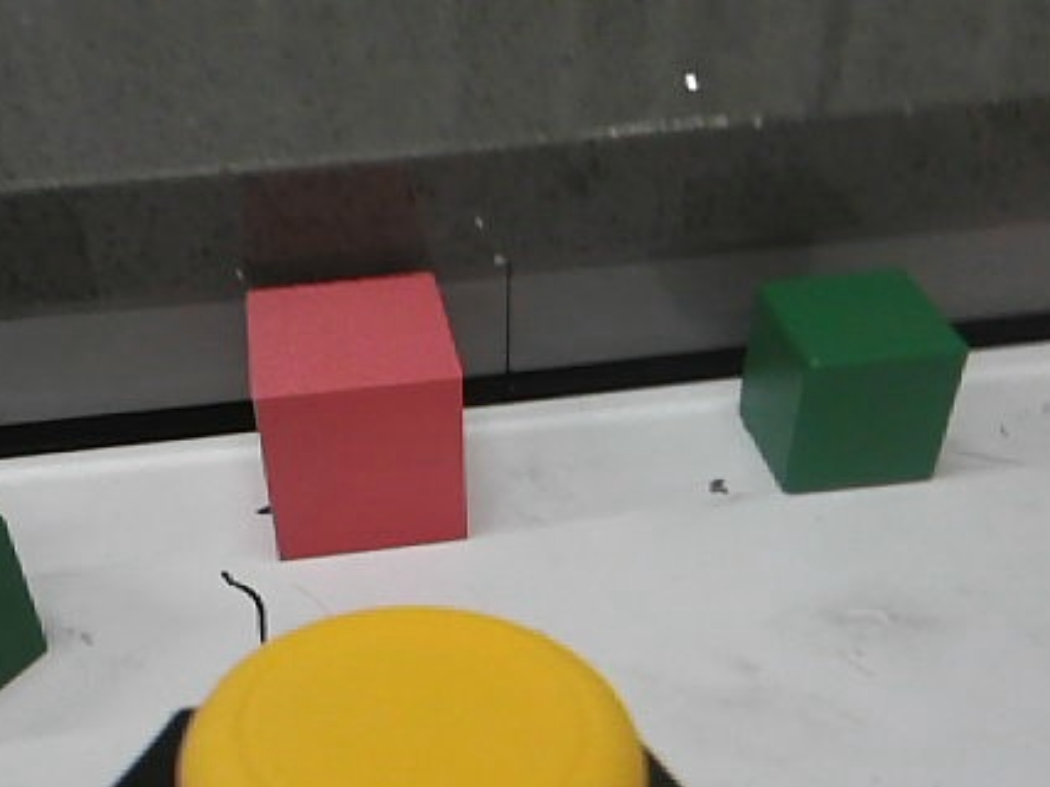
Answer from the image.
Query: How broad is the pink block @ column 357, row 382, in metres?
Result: ~0.057 meters
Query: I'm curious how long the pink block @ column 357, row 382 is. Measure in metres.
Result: ~0.083 meters
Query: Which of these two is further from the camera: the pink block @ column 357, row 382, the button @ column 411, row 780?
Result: the pink block
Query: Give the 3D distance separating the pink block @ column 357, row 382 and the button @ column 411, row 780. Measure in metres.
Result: ~0.251 meters
